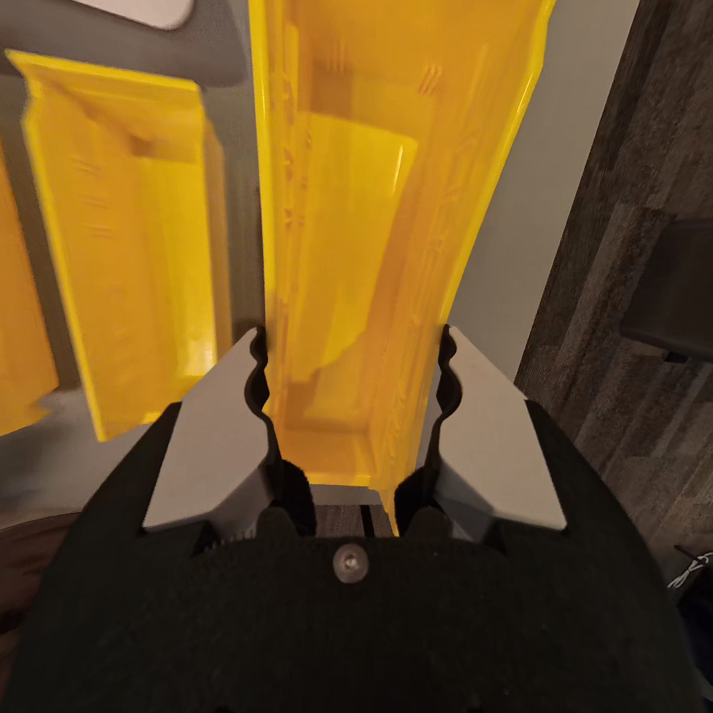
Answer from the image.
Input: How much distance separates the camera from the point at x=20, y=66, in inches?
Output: ~7.3 in
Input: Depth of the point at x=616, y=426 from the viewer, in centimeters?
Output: ~132.7 cm
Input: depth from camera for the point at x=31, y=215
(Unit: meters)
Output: ~0.291 m
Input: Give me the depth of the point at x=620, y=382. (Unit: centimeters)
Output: ~124.4 cm
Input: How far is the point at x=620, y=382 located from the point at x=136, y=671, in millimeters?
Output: ~1652 mm
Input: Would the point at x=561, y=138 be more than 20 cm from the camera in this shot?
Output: yes
